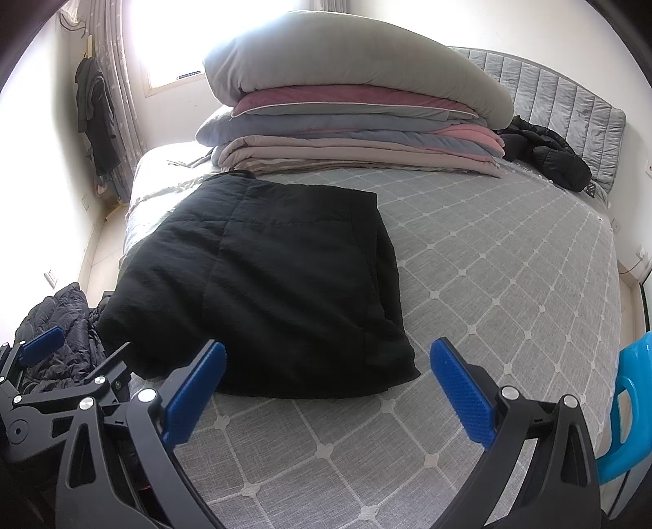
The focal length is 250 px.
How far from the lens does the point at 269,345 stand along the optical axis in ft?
0.774

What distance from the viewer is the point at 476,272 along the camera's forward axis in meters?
0.390

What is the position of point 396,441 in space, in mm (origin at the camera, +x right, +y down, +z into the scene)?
(76, 182, 217)

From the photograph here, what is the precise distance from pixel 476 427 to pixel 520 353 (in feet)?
1.048

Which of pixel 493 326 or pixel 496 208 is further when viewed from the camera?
pixel 496 208

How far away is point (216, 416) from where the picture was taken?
0.759 feet

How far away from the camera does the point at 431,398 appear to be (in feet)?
0.813

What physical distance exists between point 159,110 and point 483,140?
9.216 ft

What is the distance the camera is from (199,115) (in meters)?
2.078

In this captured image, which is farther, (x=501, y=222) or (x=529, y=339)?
(x=501, y=222)

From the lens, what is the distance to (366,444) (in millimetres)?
217

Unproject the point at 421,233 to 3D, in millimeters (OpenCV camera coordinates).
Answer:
(190, -77, 469)

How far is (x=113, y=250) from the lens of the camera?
145.2 cm

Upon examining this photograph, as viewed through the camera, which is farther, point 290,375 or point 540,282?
point 540,282

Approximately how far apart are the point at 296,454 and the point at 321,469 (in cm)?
3.0

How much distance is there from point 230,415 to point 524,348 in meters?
0.411

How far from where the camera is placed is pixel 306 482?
0.187m
